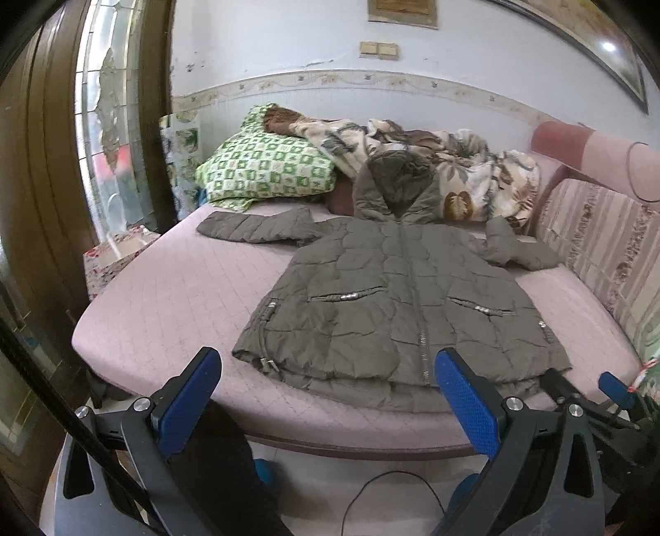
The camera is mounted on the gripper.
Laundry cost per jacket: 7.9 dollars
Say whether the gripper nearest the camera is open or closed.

The gripper is open.

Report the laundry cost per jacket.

The laundry cost per jacket is 7.9 dollars.

Which of the pink sofa bed at pixel (173, 296) and the green checked pillow at pixel (264, 169) is at the front, depth-wise?

The pink sofa bed

The pink sofa bed at pixel (173, 296) is how far from the leaf-print blanket at pixel (449, 164)? Answer in m.

0.972 metres

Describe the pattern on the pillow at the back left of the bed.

Green and white checks

Is the spot at (177, 444) further away from the camera than the spot at (173, 337)?

No

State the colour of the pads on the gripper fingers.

The pads on the gripper fingers are blue.

